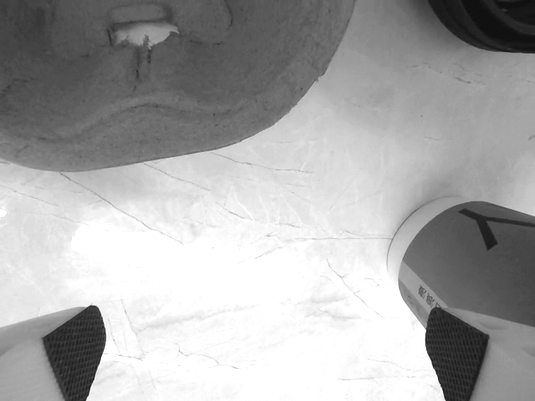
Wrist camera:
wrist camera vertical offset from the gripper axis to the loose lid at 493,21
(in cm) 7.9 up
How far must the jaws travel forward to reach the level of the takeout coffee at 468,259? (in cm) 3.5
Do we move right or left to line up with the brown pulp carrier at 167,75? left
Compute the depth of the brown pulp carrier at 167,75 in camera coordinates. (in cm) 8.8
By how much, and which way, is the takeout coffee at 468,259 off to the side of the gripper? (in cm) 7.8 to the right
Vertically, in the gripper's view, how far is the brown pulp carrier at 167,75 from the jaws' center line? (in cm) 6.4 up
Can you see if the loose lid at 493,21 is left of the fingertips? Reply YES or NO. NO
